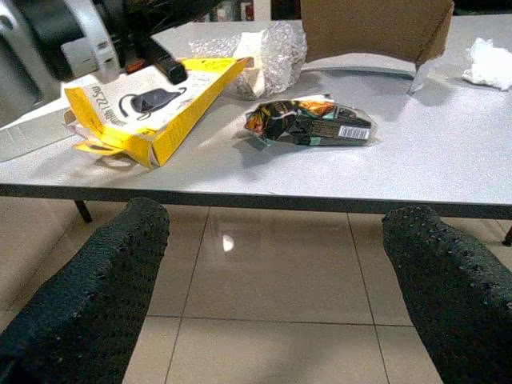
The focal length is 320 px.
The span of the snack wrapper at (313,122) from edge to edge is 4.3 centimeters.
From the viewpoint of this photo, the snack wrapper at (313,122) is 28.3 centimeters away.
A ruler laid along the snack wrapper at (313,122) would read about 11.5 centimeters.
